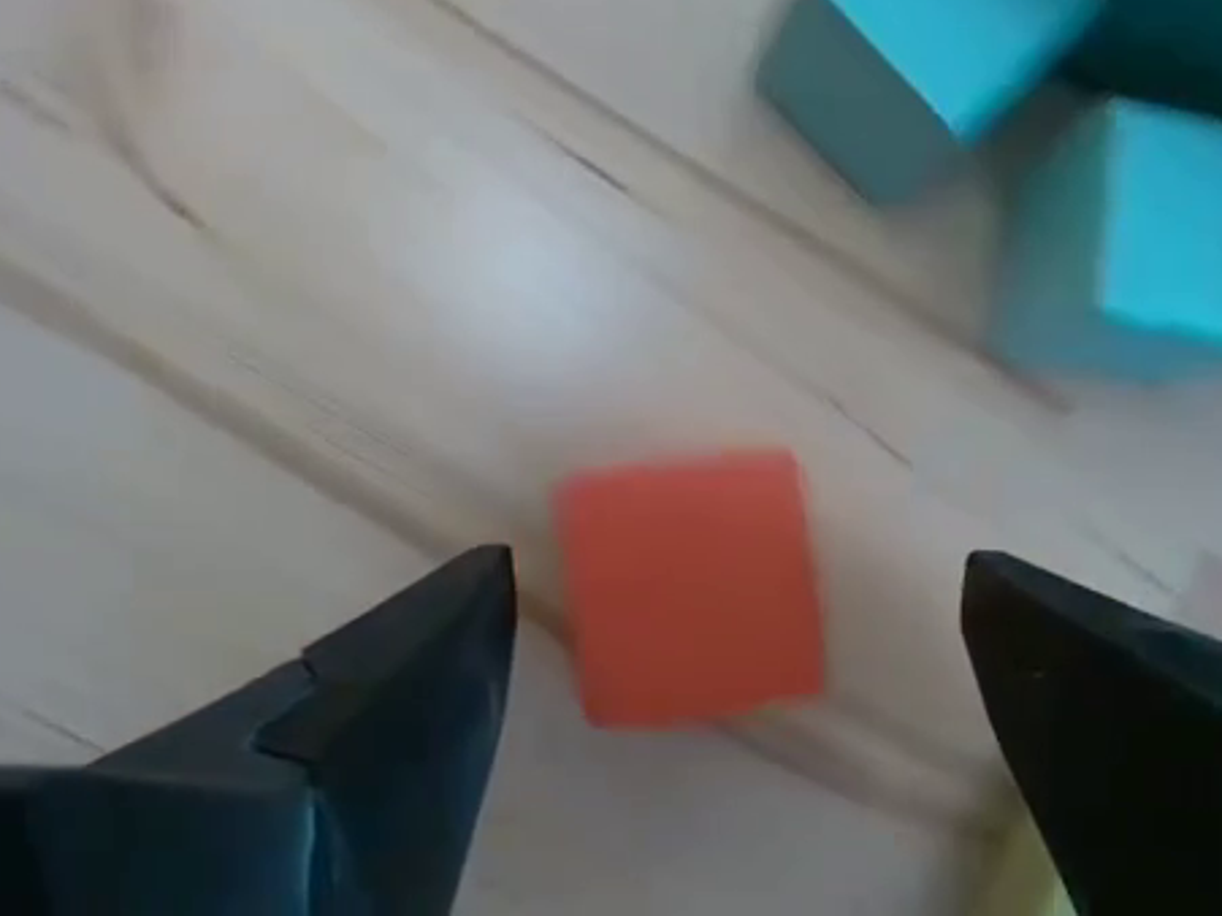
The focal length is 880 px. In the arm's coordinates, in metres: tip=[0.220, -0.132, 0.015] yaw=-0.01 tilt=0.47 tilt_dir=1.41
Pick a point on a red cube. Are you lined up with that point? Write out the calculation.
Red cube: pixel (692, 586)
Spot straight below the gripper: (737, 581)
Gap right in the image: about -0.006 m
Gap up in the image: about -0.001 m
Image right, in the arm's axes = (cos(yaw), sin(yaw)) = (cos(-0.01), sin(-0.01)) = (1.000, -0.010)
Image up, in the arm's axes = (-sin(yaw), cos(yaw)) = (0.010, 1.000)
Move = gap right * image right + gap up * image up = -0.006 * (1.000, -0.010) + (-0.001) * (0.010, 1.000) = (-0.006, -0.001) m
Goal = tip + move = (0.220, -0.132) + (-0.006, -0.001) = (0.214, -0.133) m
Length of the move = sqrt((-0.006)^2 + (-0.001)^2) = 0.006 m
Lined up (within 0.02 m)? 0.006 < 0.02, so yes
